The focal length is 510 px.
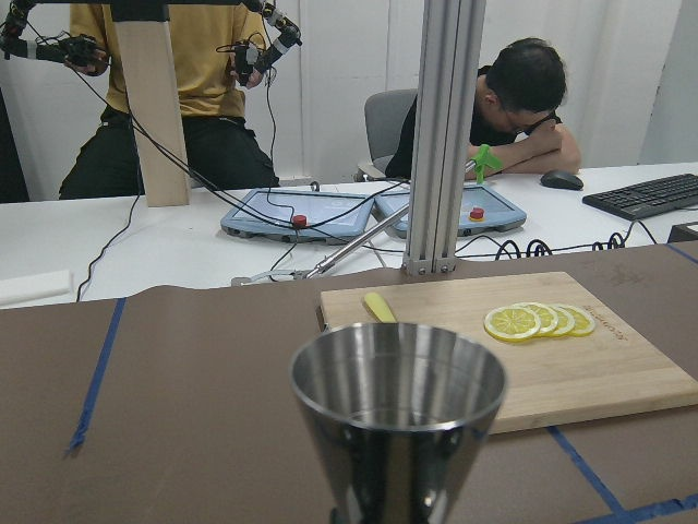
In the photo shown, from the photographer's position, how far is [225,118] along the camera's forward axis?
1.51 m

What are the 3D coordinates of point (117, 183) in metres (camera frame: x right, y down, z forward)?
(-0.628, -0.219, 1.370)

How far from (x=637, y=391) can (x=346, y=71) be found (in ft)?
7.30

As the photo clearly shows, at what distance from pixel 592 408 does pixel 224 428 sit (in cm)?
32.4

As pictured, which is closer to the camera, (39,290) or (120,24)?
(39,290)

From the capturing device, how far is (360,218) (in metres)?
1.05

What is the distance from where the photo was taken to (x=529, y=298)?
60.8 centimetres

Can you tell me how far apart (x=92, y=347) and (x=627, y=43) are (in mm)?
2478

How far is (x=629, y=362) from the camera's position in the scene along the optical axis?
1.641ft

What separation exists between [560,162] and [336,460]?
1.41m

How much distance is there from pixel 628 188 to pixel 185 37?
1260mm

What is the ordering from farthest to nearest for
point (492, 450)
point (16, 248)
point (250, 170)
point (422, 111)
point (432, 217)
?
point (250, 170) → point (16, 248) → point (432, 217) → point (422, 111) → point (492, 450)

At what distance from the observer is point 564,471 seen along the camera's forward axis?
0.40 m

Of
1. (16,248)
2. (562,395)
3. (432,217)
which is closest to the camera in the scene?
(562,395)

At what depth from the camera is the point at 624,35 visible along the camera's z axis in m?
2.21

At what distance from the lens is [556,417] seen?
0.44 meters

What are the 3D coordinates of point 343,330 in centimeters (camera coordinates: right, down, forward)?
(-0.3, 3.3, 25.8)

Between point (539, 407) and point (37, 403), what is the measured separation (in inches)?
17.76

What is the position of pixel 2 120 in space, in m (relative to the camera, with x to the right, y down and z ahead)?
(-1.387, -0.577, 2.016)

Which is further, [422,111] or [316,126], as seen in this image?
[316,126]

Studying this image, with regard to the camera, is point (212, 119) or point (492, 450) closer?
point (492, 450)

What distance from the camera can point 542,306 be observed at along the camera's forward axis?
56.8 cm

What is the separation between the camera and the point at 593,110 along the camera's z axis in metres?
2.44
